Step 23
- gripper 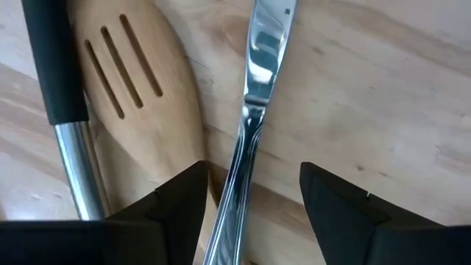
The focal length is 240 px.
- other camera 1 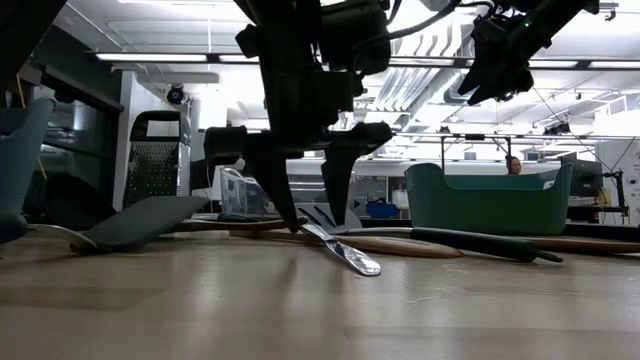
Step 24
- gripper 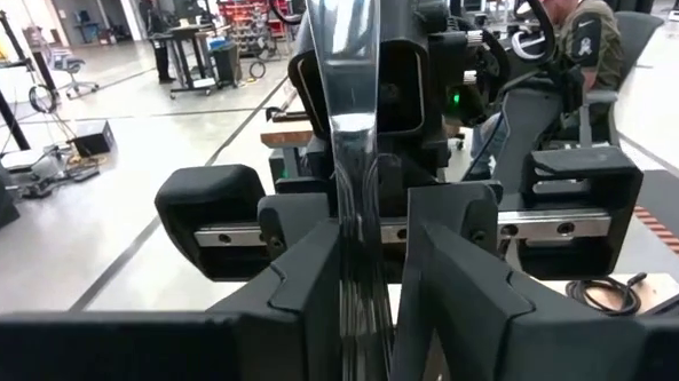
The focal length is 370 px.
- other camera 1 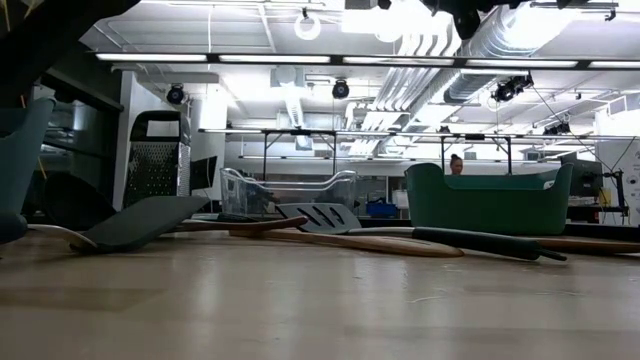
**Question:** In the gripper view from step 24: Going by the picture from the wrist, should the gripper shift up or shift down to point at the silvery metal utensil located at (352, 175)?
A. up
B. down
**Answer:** A.

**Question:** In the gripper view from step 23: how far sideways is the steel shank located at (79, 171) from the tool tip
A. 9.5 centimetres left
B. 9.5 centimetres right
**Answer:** A.

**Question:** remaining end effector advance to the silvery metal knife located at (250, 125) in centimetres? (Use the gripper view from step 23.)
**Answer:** 1.4 centimetres

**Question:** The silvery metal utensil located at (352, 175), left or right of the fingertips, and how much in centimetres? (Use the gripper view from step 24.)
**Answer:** 1.1 centimetres left

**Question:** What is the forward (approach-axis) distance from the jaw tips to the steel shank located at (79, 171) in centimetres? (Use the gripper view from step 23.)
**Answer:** 1.6 centimetres

